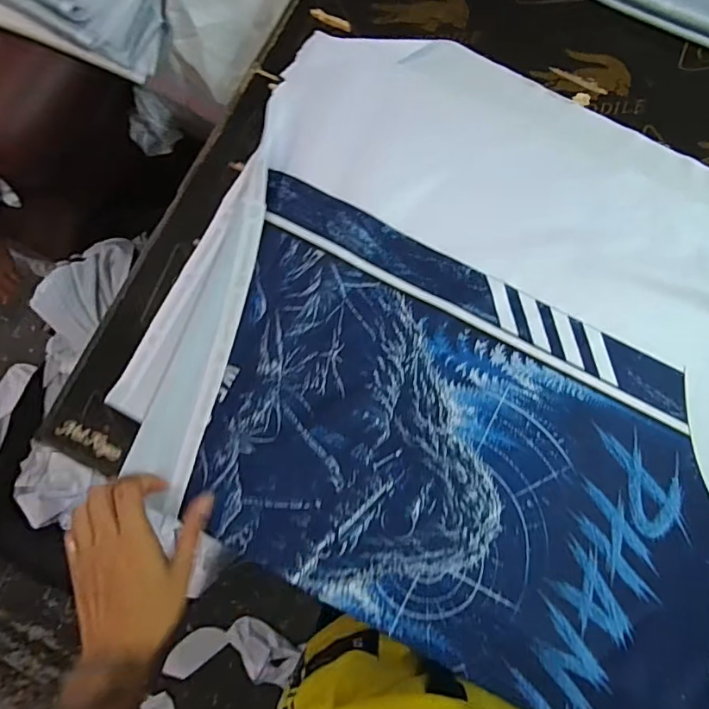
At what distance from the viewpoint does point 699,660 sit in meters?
0.449

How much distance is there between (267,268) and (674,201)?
42.6 cm

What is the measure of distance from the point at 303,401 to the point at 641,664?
393 millimetres

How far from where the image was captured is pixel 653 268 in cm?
45.9

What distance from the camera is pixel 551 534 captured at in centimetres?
47.5

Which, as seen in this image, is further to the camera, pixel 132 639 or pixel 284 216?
pixel 284 216

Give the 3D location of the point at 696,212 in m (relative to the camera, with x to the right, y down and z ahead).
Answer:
(0.348, -0.143, 0.444)

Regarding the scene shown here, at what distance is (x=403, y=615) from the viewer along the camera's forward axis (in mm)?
493

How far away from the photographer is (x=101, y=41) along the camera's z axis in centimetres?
61.9

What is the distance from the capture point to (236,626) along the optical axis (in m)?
1.322

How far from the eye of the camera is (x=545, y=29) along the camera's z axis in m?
0.504

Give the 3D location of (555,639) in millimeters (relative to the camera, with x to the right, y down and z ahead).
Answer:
(188, 258, 470)

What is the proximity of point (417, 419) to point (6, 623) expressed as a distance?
1.351 m

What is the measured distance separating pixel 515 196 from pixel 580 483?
29.6cm

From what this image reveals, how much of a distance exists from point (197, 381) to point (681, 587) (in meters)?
0.503

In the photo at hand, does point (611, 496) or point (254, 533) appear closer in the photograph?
point (611, 496)

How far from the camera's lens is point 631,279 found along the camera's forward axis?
46.6cm

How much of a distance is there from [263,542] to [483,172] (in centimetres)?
43.5

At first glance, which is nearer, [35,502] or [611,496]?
[611,496]

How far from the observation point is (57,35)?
616 mm

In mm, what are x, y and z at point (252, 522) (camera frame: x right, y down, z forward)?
(-92, 157, 521)
